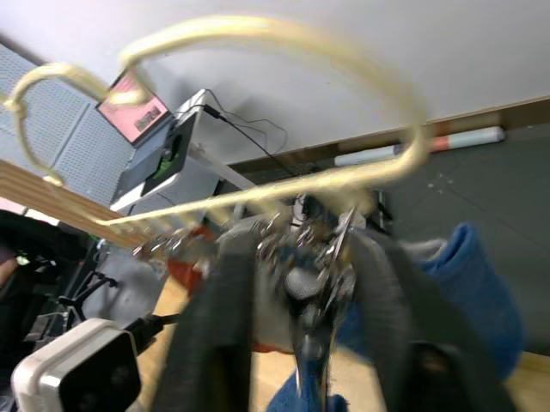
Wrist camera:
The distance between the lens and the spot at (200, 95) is 113.5 cm.
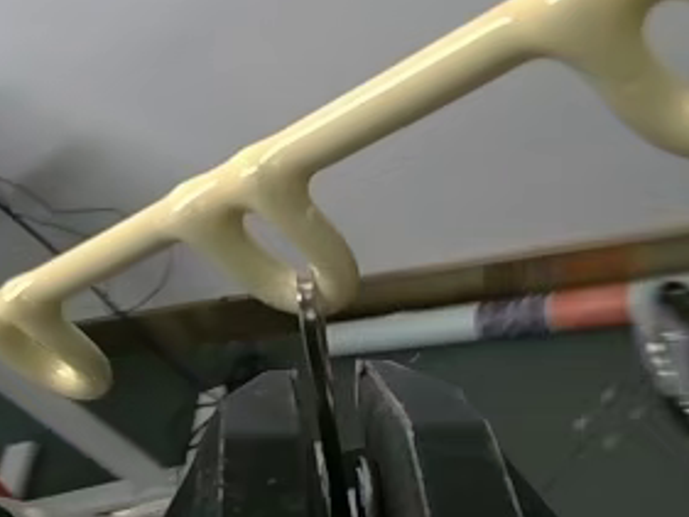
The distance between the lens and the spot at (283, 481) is 7.4 cm.
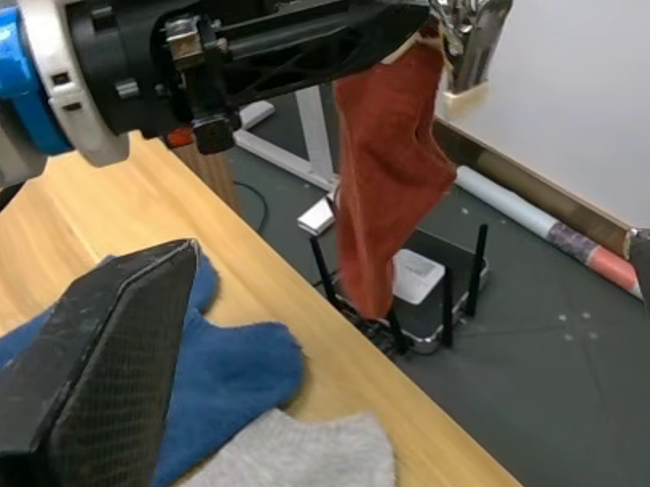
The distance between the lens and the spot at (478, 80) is 21.8 cm.
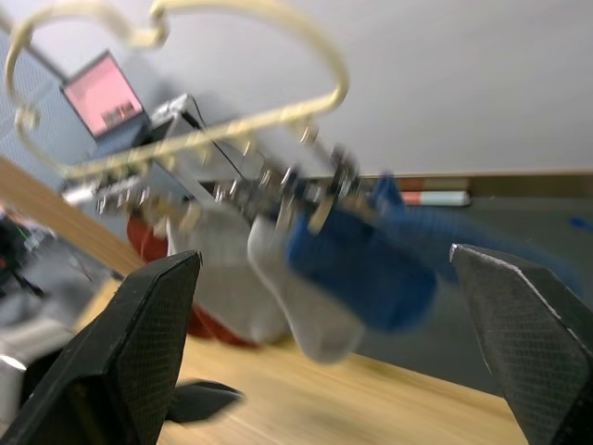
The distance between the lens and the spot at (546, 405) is 6.6 cm.
